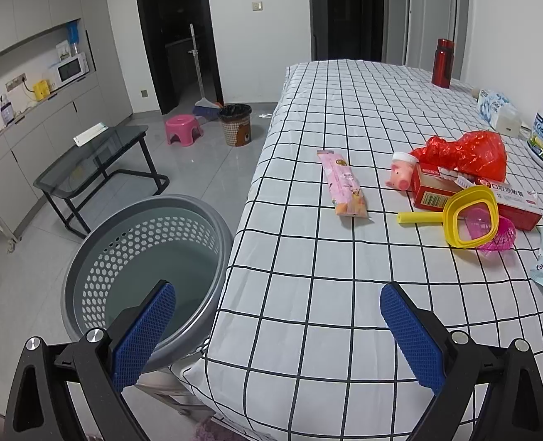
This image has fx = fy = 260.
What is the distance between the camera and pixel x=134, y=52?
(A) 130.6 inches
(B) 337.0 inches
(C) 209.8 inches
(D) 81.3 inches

(D)

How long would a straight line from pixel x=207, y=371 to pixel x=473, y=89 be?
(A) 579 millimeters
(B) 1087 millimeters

(B)

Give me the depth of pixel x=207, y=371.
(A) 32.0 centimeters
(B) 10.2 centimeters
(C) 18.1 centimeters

(C)

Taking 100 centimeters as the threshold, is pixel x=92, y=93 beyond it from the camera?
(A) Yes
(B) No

(A)

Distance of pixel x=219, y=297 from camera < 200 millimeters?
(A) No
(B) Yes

(A)

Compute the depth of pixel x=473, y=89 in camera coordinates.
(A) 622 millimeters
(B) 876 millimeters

(A)

